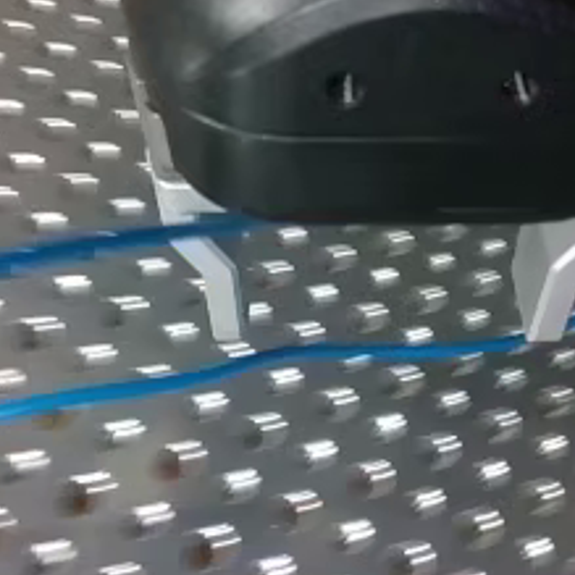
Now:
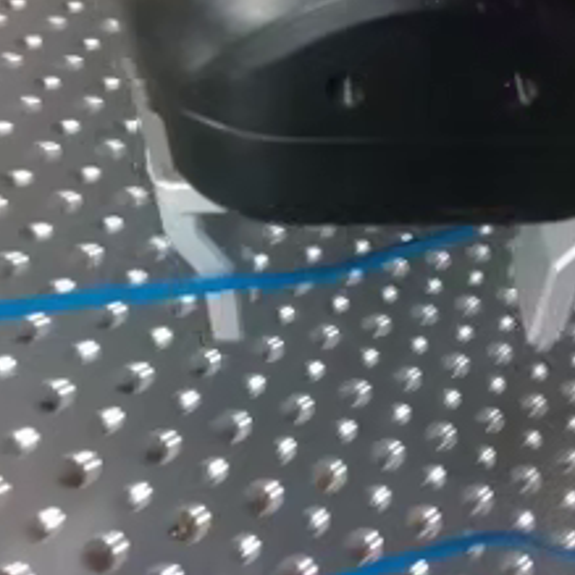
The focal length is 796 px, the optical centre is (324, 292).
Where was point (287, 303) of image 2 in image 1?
hidden
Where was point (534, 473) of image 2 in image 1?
out of view
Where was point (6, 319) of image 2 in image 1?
hidden
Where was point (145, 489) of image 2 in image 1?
[441, 258]
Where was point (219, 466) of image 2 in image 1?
[492, 243]
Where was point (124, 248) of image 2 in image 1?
hidden
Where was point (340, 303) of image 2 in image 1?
hidden
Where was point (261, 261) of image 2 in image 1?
hidden
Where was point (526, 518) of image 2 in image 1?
out of view
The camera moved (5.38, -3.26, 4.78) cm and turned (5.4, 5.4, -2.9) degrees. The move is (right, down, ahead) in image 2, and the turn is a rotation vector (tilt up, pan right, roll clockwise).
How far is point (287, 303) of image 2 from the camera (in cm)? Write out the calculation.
In image 1: hidden, so can't triangulate
Depth ≈ 23.9 cm
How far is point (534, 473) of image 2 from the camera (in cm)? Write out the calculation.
In image 1: out of view, so can't triangulate
Depth ≈ 23.7 cm
